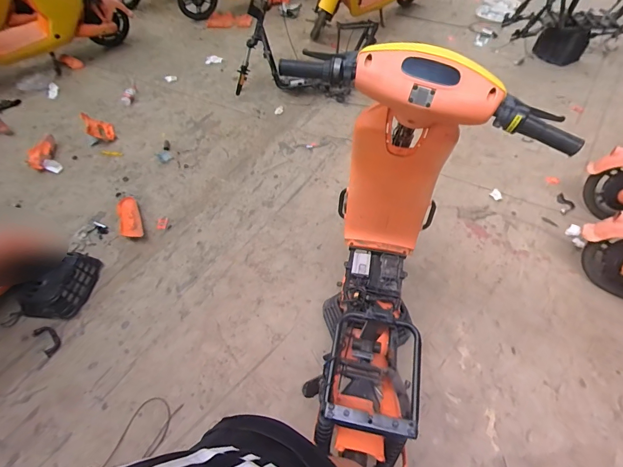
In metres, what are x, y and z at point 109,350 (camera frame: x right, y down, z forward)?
(-0.790, 0.459, 1.356)

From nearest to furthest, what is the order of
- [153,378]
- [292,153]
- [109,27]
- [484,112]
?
[484,112], [153,378], [292,153], [109,27]

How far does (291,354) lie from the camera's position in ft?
4.642

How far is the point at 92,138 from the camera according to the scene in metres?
1.758

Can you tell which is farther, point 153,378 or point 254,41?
point 254,41

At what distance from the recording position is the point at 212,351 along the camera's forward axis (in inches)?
54.91

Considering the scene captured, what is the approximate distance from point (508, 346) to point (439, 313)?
0.972ft

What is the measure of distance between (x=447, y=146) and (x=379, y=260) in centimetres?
55.7

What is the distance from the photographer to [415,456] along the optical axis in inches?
48.78

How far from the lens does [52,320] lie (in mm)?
1404

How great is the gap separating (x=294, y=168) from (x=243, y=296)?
0.829 m

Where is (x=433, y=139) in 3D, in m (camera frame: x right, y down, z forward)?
(0.306, -0.236, 0.865)

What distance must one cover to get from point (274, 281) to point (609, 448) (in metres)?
1.404

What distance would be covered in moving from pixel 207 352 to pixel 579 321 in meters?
1.606

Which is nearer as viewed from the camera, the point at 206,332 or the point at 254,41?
the point at 206,332

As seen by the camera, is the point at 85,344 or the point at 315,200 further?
the point at 315,200

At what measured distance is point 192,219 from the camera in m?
1.710

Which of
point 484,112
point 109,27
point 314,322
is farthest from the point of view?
point 109,27

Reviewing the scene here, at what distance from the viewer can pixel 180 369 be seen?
1.322 meters

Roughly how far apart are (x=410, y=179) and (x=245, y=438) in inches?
35.92

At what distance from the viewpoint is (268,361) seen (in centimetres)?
140.3

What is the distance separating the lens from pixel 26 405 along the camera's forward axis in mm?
1242

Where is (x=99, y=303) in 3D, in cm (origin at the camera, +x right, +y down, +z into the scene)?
(-88.7, 29.3, 144.6)
